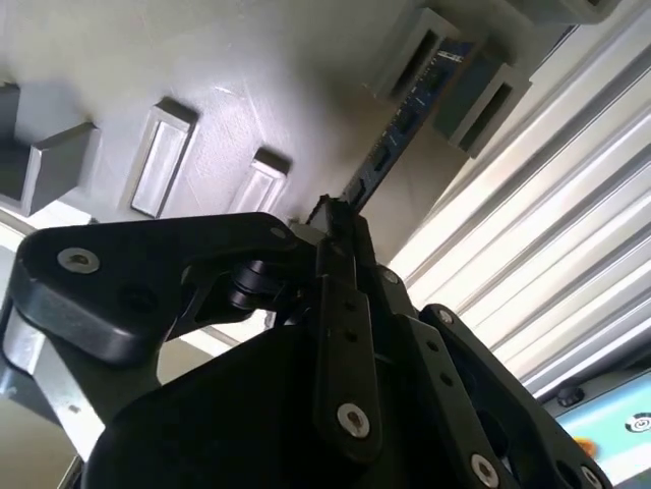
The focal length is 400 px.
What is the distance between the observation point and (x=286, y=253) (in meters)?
0.11

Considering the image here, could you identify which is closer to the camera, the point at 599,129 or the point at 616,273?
the point at 599,129

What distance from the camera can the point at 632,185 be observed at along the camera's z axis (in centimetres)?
20.3

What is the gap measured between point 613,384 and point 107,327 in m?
0.29

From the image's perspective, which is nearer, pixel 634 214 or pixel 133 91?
pixel 133 91

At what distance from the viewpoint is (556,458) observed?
0.08 m

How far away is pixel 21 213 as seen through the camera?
0.16 meters

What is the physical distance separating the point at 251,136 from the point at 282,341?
12.5 centimetres

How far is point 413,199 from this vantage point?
0.657ft

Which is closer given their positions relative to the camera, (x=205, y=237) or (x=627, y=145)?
(x=205, y=237)

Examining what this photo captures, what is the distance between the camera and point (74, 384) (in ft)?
0.20

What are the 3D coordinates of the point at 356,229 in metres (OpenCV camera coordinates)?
(0.011, -0.005, 0.141)

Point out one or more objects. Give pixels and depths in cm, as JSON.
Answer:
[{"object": "grey holder tray", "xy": [253, 80], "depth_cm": 17.3}]

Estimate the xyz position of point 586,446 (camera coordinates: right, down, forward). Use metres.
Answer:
(0.167, 0.129, 0.254)

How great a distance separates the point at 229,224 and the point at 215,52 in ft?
0.33

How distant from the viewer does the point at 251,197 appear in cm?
19.4

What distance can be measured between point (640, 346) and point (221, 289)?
0.927 ft

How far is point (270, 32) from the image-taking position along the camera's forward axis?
0.16 meters
